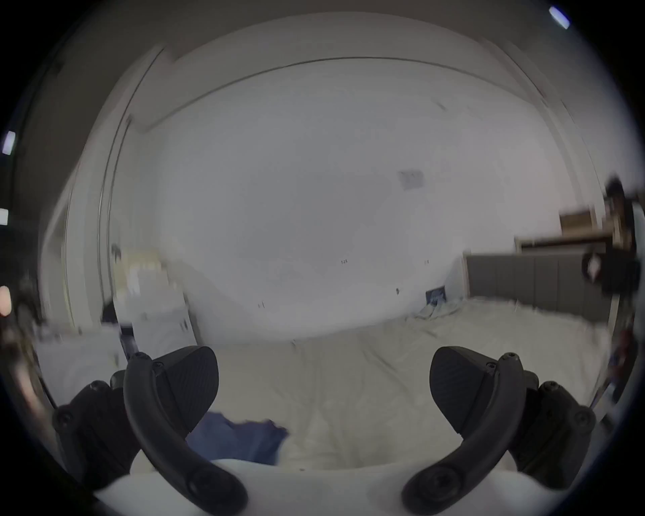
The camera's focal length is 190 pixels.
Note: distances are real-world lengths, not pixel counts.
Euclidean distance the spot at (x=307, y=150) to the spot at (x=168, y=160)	1.44 meters
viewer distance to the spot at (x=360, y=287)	1.30 meters
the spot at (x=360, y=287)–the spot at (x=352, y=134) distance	1.20 meters
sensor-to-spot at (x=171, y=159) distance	1.33 meters
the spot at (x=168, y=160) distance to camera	1.33 meters
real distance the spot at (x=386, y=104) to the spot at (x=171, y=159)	2.13 meters
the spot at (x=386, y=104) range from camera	1.31 meters
